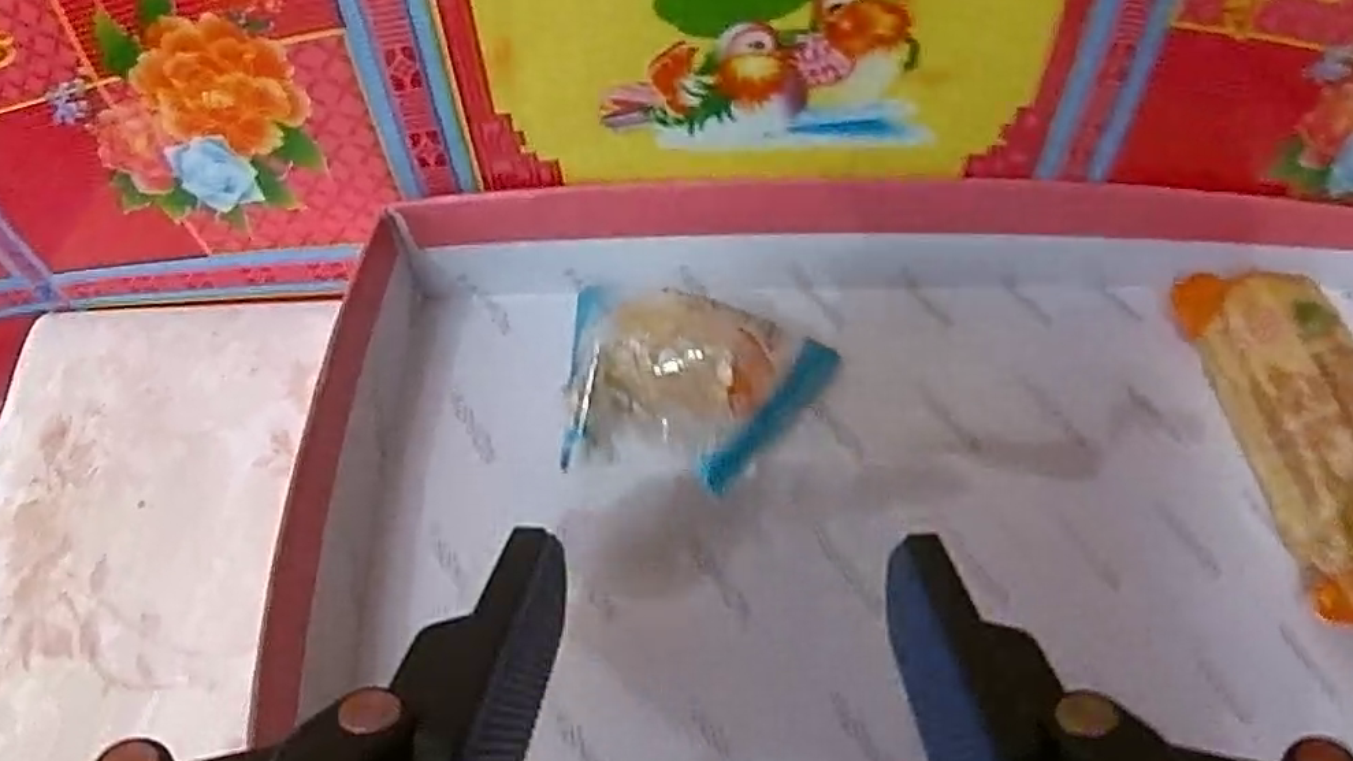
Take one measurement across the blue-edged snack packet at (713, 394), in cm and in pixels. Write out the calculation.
Actual size ~ 4.9 cm
Edges: (571, 369), (799, 409)
Size in pixels = sqrt((799 - 571)**2 + (409 - 369)**2) = 231 px
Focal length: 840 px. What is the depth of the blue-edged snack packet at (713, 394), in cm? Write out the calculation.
Distance from the camera = focal length * actual size / size in pixels = 840 * 4.9 / 231 = 17.8 cm
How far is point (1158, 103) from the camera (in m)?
0.166
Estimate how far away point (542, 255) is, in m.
0.193
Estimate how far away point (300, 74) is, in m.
0.152
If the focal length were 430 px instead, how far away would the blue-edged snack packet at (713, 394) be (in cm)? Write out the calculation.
Distance from the camera = focal length * actual size / size in pixels = 430 * 4.9 / 231 = 9.1 cm
